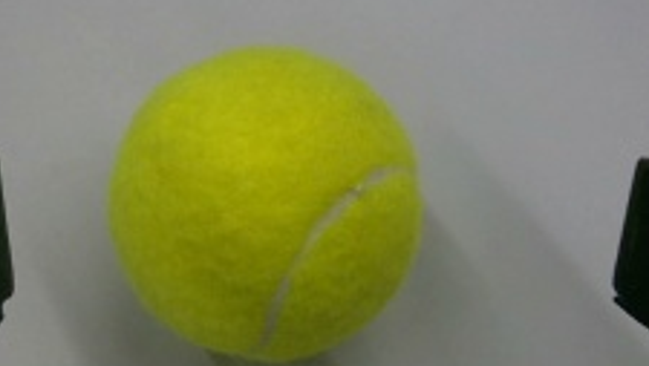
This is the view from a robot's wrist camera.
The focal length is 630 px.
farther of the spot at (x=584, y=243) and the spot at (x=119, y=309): The spot at (x=584, y=243).
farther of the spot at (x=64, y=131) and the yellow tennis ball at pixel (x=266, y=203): The spot at (x=64, y=131).
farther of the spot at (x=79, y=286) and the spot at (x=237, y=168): The spot at (x=79, y=286).
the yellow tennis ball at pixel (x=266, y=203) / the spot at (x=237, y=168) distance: 8 mm.
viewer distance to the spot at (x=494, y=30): 211 mm.
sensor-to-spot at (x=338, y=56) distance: 199 mm.
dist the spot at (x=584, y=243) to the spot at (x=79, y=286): 135 mm.
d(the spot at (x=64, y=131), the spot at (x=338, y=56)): 87 mm.
